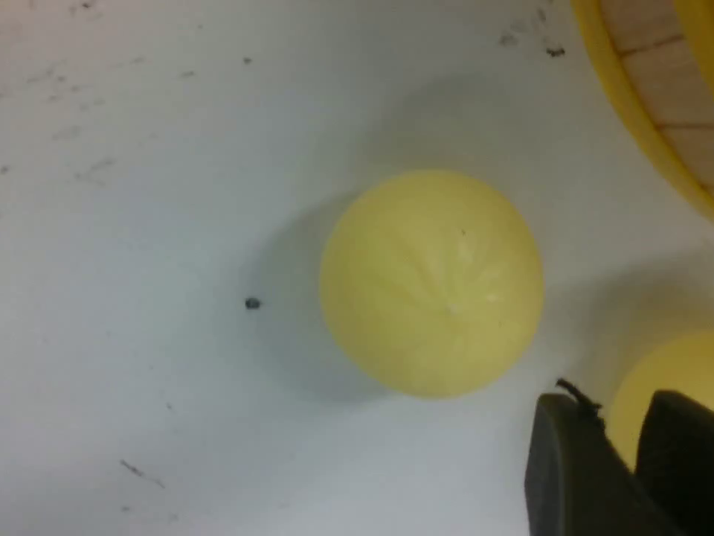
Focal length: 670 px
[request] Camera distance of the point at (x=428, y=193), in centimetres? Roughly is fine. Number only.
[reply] 16
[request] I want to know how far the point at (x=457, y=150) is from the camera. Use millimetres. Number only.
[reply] 180
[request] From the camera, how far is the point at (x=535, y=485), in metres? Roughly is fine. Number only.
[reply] 0.11
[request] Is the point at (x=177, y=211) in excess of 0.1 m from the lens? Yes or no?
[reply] Yes.
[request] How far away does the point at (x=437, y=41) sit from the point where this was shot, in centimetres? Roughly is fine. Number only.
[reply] 17
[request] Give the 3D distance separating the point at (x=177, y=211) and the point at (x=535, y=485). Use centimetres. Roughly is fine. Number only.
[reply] 12
